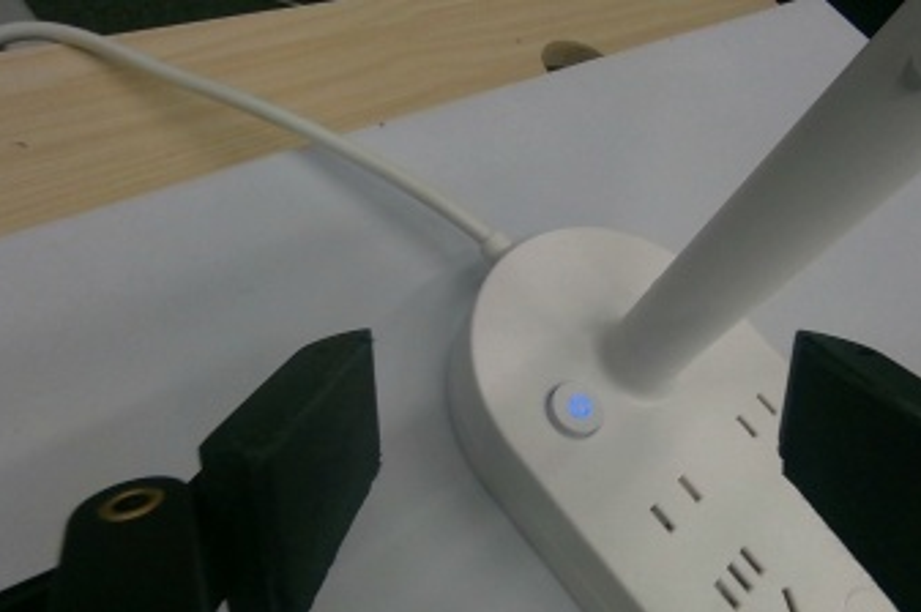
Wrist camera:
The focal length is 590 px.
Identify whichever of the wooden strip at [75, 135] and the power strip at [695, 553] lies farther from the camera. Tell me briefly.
The wooden strip is more distant.
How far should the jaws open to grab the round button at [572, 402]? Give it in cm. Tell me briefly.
1.6 centimetres or so.
